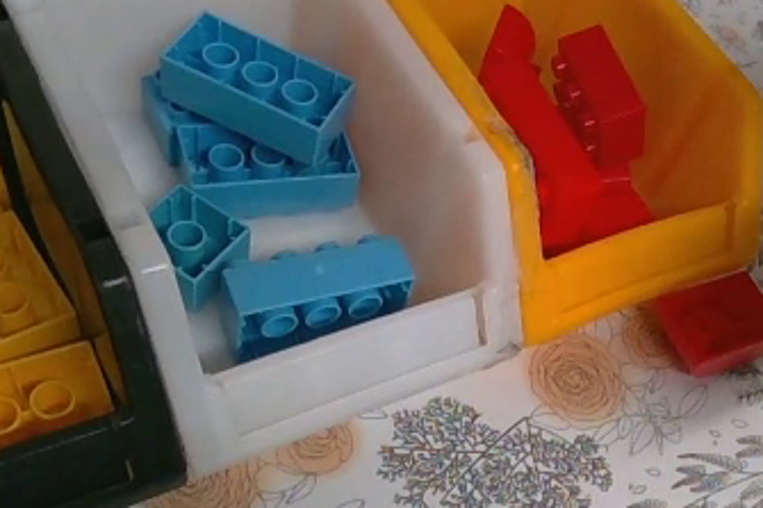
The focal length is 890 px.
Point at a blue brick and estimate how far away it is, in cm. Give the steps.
Location: (290, 299)
Opposite edges: (227, 317), (406, 257)
Size in the image = sqrt((406 - 227)^2 + (317 - 257)^2) = 189 px
Real size: about 6.6 cm
Distance = focal length * real size / size in the image = 890 * 6.6 / 189 = 31.1 cm
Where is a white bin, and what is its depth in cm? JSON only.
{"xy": [96, 3], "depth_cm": 30.8}
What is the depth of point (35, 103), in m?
0.255
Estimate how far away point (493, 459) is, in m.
0.322
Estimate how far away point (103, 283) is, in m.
0.232
